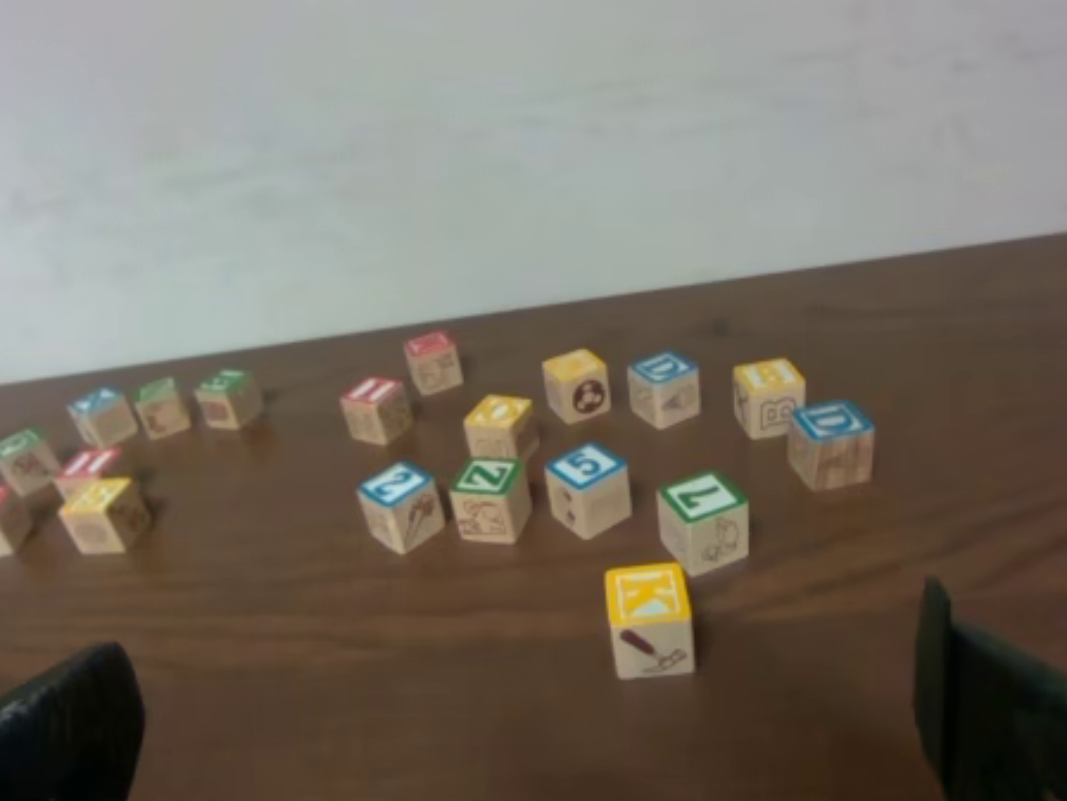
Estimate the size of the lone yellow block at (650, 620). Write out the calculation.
Physical size ≈ 4.1 cm
Edges: (644, 566), (657, 675)
Size in the image = √((657 - 644)² + (675 - 566)²) = 110 px
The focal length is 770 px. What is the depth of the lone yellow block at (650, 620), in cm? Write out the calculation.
Depth = focal length · physical size / size in the image = 770 · 4.1 / 110 = 28.7 cm
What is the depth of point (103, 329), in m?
0.649
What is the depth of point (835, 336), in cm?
50.7
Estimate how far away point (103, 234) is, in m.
0.606
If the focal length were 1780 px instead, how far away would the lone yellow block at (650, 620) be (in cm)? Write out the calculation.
Depth = focal length · physical size / size in the image = 1780 · 4.1 / 110 = 66.3 cm
